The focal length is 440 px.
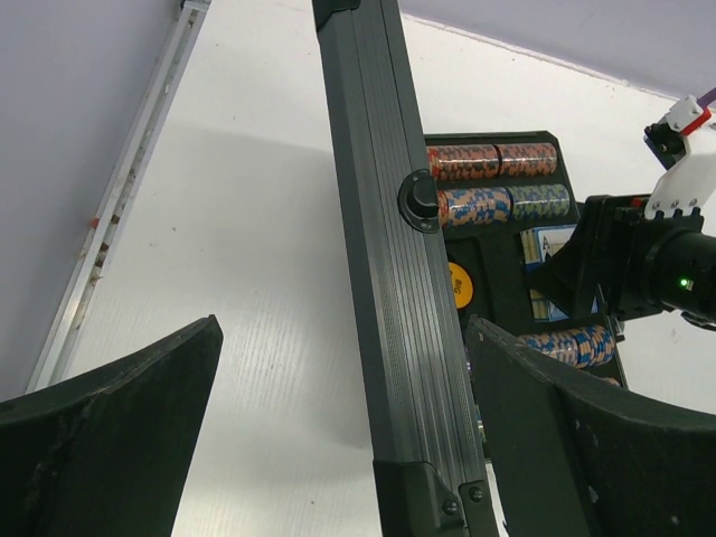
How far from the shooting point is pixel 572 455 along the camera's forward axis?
0.08 meters

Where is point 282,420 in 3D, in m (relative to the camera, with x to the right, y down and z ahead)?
(-0.075, 0.140, 0.417)

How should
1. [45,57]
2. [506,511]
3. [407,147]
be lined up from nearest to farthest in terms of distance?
[506,511]
[407,147]
[45,57]

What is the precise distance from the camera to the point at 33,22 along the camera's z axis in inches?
13.41

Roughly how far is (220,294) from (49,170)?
18.9 centimetres

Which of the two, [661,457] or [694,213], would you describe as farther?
[694,213]

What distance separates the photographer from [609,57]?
0.59m

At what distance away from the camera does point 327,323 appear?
450mm

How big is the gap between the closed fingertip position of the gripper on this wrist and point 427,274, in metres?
0.07

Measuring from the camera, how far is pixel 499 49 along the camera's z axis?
0.59m

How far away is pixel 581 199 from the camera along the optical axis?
21.51 inches

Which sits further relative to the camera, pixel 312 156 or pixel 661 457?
pixel 312 156

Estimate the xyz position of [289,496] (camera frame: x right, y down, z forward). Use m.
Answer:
(-0.066, 0.204, 0.400)

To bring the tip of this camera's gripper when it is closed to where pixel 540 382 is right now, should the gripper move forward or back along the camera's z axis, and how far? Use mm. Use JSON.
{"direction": "back", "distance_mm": 59}

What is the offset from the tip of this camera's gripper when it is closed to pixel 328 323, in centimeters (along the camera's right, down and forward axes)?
(-2.7, 3.2, 30.1)

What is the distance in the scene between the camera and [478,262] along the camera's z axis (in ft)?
1.48

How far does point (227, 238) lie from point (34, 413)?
1.311 feet

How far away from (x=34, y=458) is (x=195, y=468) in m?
0.37

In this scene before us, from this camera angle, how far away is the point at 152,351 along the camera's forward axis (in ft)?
0.36

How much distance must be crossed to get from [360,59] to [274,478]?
14.01 inches

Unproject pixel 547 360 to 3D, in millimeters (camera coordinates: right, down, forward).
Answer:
(44, 20, 102)

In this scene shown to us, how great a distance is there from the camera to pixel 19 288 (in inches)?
15.29

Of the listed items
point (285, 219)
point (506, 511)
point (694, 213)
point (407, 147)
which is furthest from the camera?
point (285, 219)

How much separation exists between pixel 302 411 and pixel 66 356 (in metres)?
0.23

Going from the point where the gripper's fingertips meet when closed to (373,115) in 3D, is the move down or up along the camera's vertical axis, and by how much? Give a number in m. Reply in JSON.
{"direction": "up", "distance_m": 0.101}

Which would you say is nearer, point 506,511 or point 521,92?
point 506,511

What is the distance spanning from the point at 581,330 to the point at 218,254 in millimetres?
372
